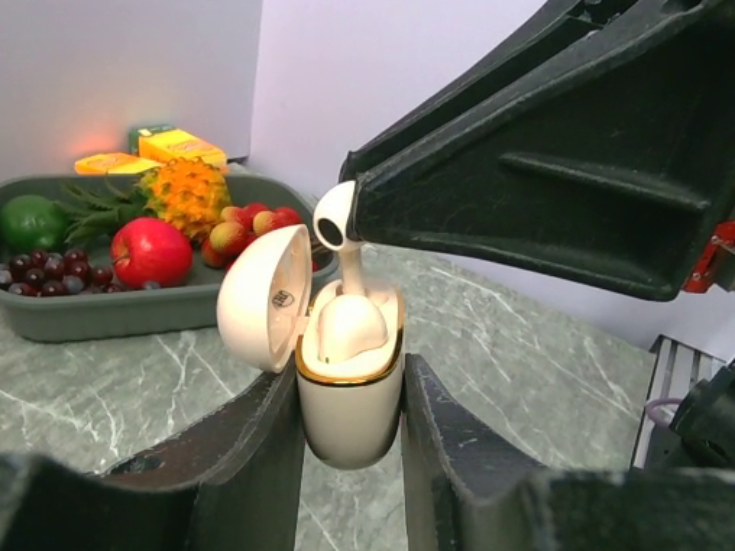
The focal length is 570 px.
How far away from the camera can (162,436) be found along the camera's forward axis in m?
0.46

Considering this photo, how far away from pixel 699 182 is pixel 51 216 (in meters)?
0.62

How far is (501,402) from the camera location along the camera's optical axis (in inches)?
22.68

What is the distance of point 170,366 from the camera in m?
0.53

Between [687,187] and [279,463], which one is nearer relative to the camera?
[279,463]

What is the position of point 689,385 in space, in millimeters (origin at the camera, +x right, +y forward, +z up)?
(387, 663, -132)

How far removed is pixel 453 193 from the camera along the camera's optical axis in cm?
12.7

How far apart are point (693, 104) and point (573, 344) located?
60.8 centimetres

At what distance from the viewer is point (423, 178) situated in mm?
125

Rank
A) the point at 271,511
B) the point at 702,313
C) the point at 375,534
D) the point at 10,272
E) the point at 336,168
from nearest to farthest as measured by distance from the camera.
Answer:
the point at 271,511, the point at 375,534, the point at 10,272, the point at 702,313, the point at 336,168

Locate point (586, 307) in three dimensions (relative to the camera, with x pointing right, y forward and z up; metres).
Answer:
(0.307, 0.784, -0.045)

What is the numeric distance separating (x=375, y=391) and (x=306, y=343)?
0.72 inches

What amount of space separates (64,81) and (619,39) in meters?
0.74

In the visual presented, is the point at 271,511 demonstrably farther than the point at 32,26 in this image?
No

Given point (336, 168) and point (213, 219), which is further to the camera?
point (336, 168)

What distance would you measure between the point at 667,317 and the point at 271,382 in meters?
0.74

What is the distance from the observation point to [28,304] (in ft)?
1.56

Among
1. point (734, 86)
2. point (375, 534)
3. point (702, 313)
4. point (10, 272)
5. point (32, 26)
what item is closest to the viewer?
point (734, 86)

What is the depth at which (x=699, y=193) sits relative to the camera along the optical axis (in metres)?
0.12

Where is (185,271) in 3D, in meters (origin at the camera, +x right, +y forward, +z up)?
(-0.191, 0.600, 0.004)

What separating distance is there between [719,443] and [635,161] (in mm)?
385

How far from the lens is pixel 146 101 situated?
80.6cm

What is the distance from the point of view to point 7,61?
2.080 feet
